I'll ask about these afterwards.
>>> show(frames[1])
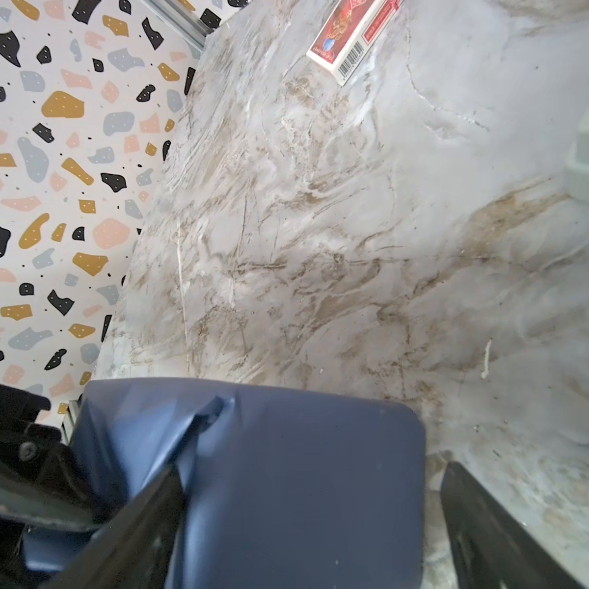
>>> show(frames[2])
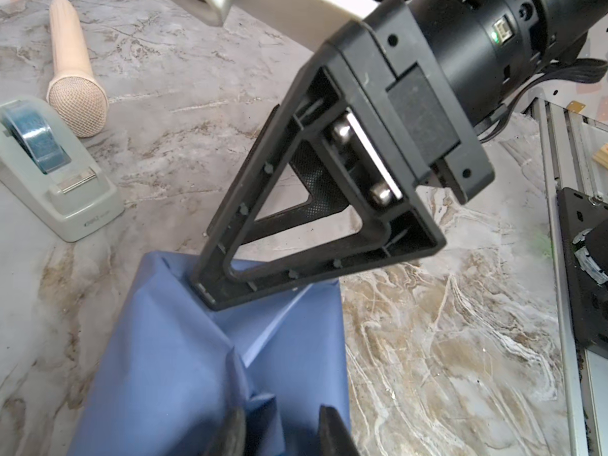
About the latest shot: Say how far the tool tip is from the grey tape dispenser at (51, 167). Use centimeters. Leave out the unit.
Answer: 25.9
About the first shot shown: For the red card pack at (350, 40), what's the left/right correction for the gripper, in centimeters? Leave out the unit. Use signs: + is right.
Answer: 3.7
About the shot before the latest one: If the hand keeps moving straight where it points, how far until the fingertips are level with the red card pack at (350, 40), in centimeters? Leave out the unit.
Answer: 28.3
